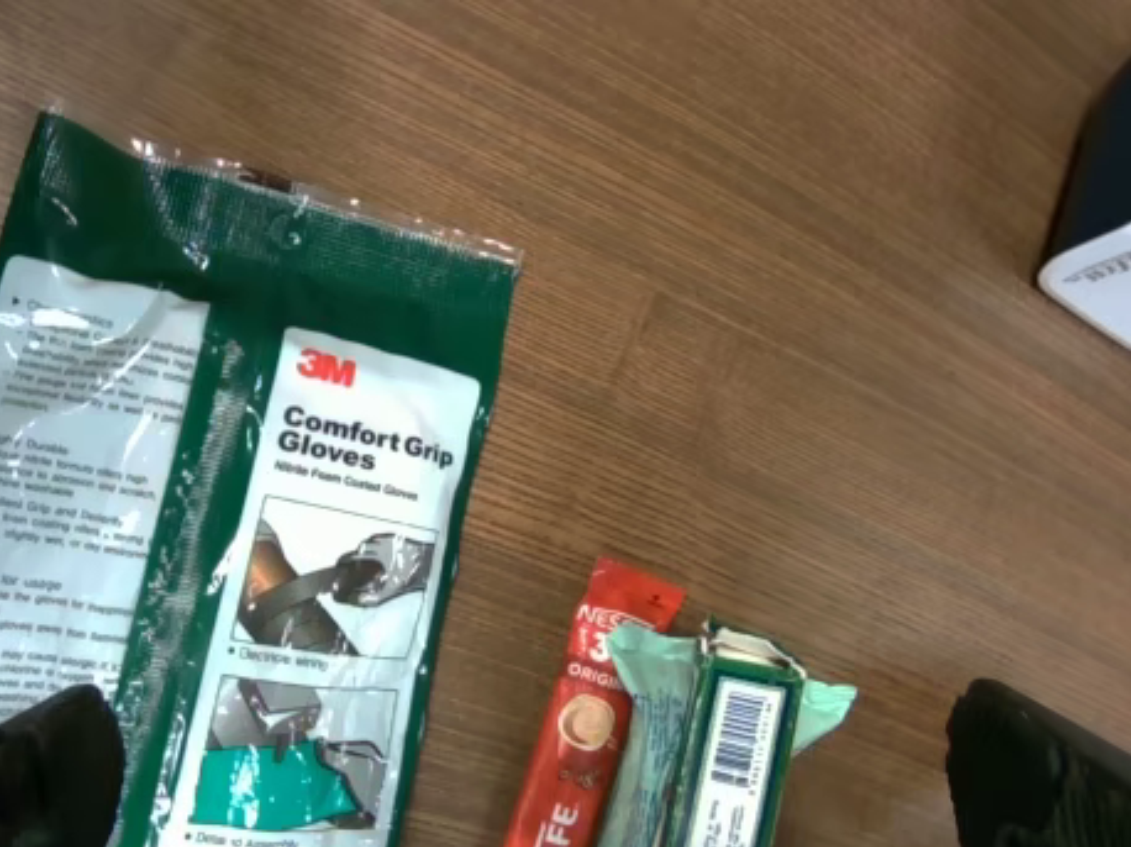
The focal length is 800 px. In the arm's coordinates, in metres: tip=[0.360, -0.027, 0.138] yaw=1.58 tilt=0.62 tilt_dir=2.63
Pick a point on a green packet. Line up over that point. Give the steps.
Green packet: at (223, 398)
Spot straight below the gripper: (369, 600)
Gap right in the image ~ -0.041 m
Gap up in the image ~ 0.054 m
Image right, in the arm's axes = (cos(yaw), sin(yaw)) = (cos(1.58), sin(1.58)) = (-0.009, 1.000)
Image up, in the arm's axes = (-sin(yaw), cos(yaw)) = (-1.000, -0.009)
Move = gap right * image right + gap up * image up = -0.041 * (-0.009, 1.000) + 0.054 * (-1.000, -0.009) = (-0.054, -0.041) m
Target = tip + move = (0.360, -0.027) + (-0.054, -0.041) = (0.306, -0.068) m
Length of the move = sqrt((-0.054)**2 + (-0.041)**2) = 0.068 m
Lined up before moving (within 0.02 m)? 0.068 >= 0.02, so no
